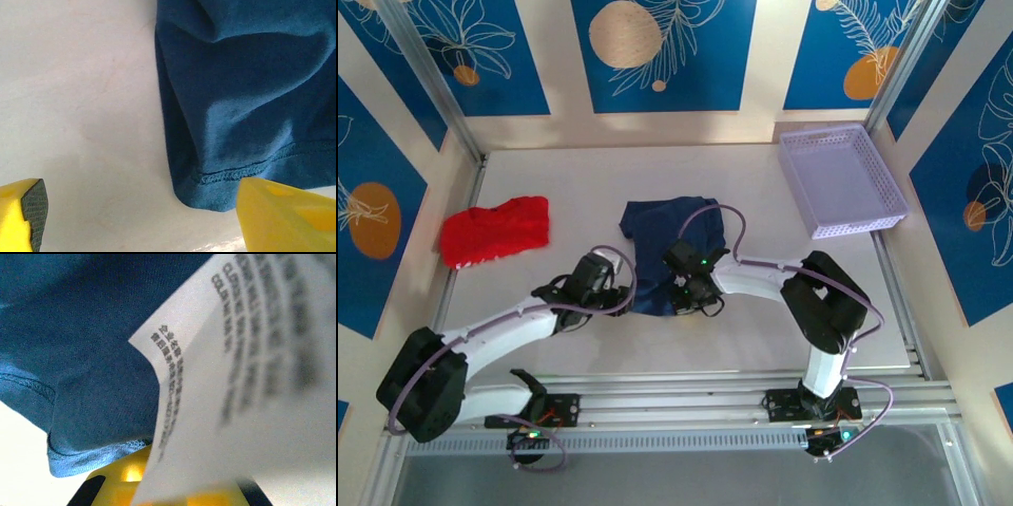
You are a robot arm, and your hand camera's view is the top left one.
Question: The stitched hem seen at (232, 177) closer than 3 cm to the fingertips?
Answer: No

